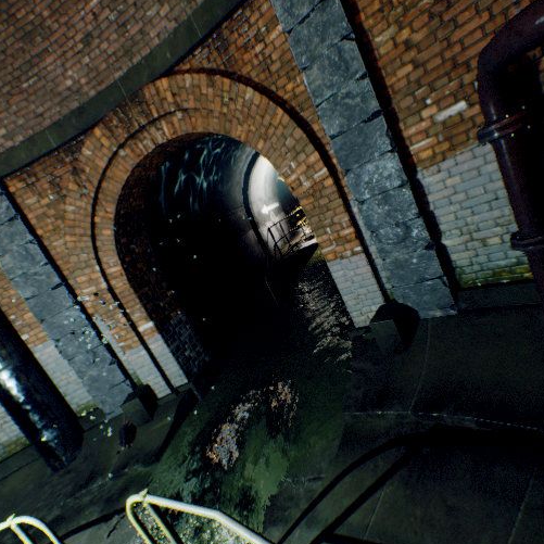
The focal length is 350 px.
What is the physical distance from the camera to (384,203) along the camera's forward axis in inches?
155

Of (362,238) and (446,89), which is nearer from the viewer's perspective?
(446,89)

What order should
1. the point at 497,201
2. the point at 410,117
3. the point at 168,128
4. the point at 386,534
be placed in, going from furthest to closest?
the point at 168,128
the point at 410,117
the point at 497,201
the point at 386,534

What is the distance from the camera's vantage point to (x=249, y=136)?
4.76 m

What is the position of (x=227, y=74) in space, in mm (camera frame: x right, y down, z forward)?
(-543, -2490, 4579)

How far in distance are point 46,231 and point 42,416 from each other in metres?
2.94

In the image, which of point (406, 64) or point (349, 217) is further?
point (349, 217)

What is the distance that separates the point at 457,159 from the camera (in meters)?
3.47

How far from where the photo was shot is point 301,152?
433 cm

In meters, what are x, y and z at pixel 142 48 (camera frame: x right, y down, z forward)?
(-1.70, -2.98, 4.92)

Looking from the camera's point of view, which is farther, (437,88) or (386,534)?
(437,88)

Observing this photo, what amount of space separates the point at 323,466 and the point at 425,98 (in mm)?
3809

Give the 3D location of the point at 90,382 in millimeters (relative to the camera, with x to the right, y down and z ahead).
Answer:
(-3085, 1914, 6042)

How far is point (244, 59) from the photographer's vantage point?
4399mm

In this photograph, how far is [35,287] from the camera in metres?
5.77

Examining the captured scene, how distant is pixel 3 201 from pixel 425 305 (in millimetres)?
6279

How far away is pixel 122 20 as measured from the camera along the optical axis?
4.89 m

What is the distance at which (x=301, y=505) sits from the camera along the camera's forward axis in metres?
3.07

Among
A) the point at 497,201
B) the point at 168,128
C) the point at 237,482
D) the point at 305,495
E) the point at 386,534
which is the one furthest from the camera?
the point at 168,128

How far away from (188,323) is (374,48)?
5.38 m

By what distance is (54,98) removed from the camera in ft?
17.8

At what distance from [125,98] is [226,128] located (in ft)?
4.98

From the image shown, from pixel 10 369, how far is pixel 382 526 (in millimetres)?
5703
